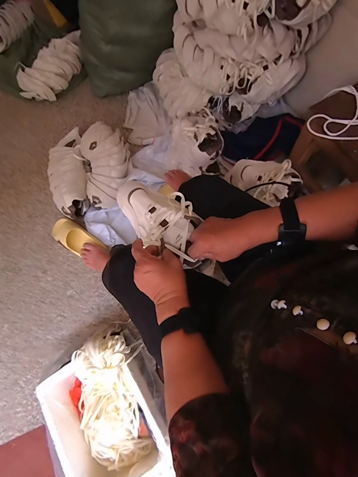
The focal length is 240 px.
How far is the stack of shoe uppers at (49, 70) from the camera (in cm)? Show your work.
Edge pixels: (19, 94), (79, 40)
Real size ≈ 40.4 cm
Size in the image = √((79 - 19)² + (94 - 40)²) = 81 px
Distance = focal length · real size / size in the image = 240 · 40.4 / 81 = 119.7 cm
